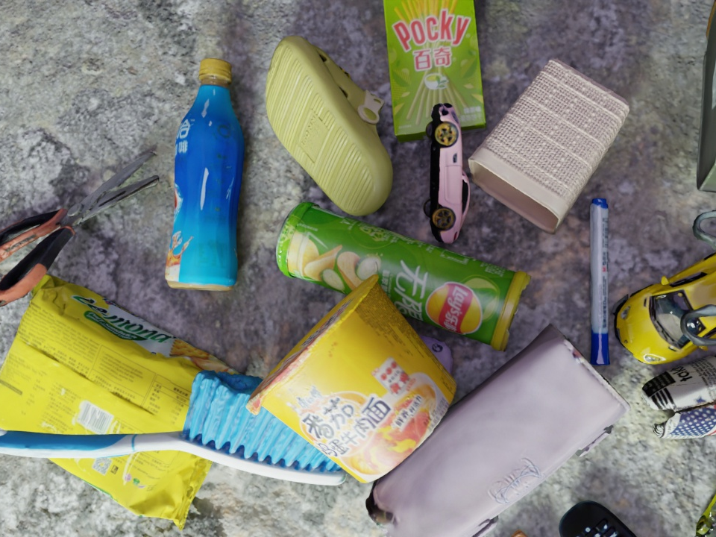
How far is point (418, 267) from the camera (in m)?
0.568
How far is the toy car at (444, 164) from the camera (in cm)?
60.0
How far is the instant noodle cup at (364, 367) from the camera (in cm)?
53.6
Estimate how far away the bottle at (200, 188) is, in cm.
64.9
